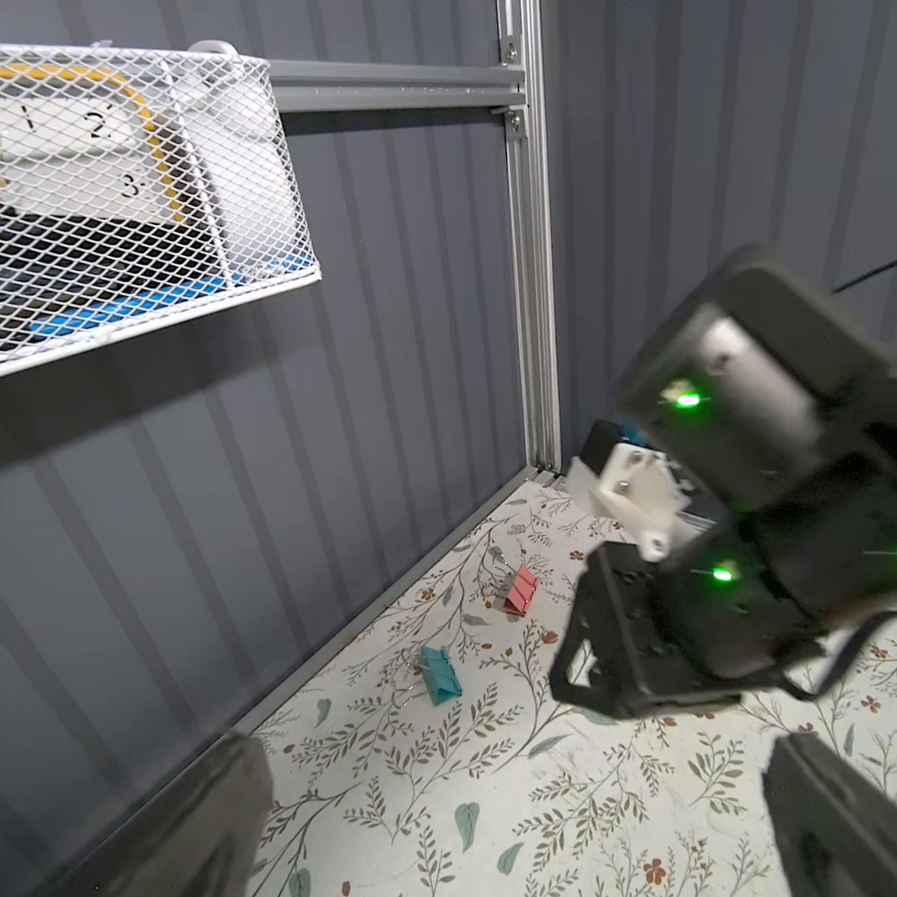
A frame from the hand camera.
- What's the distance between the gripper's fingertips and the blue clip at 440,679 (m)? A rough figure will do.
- 0.41 m.
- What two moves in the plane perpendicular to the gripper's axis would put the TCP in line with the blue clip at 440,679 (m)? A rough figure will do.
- 0.06 m to the left / 0.29 m down.
